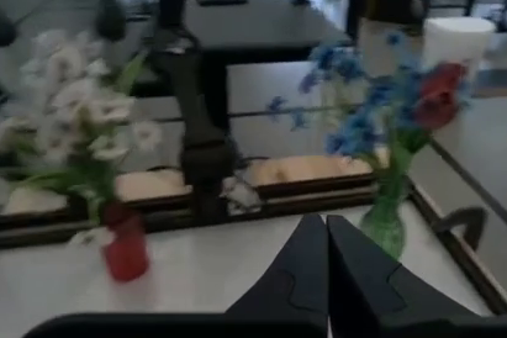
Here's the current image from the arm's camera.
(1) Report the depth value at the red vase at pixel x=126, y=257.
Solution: Approx. 21.7 inches
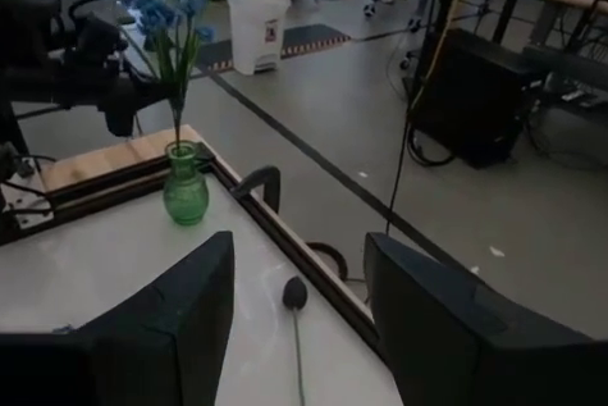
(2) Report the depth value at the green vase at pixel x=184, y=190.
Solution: Approx. 25.2 inches
